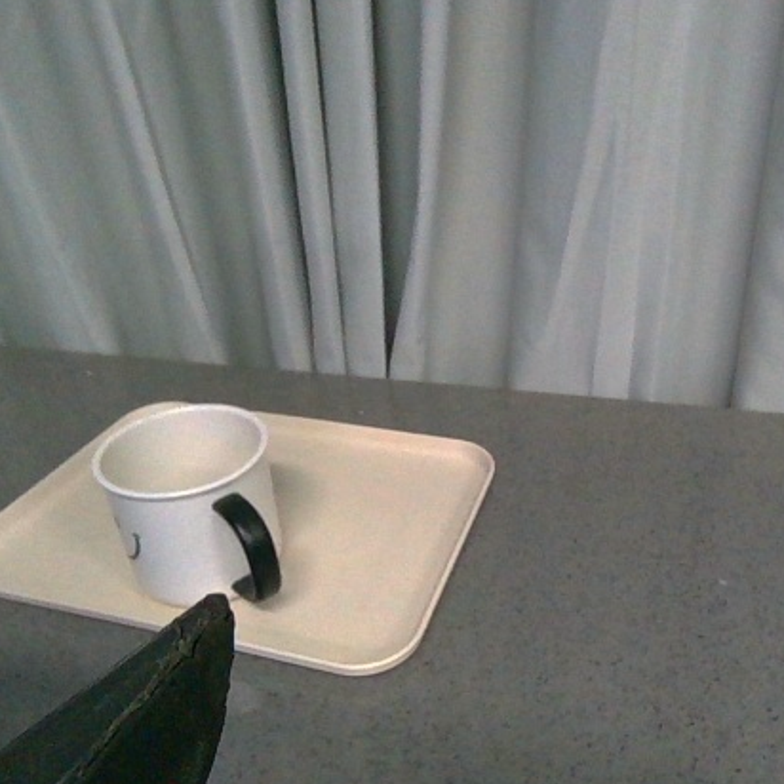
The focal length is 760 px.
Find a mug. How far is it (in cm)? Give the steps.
Pixel: (177, 522)
Endpoints: (115, 516), (273, 496)
Apparent span = √((273 − 115)² + (516 − 496)²) = 159 px
Actual span ≈ 8.4 cm
Depth = focal length × actual span / apparent span = 760 × 8.4 / 159 = 40.2 cm
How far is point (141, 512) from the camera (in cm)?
39.8
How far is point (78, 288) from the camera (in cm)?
71.4
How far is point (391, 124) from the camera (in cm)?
57.7
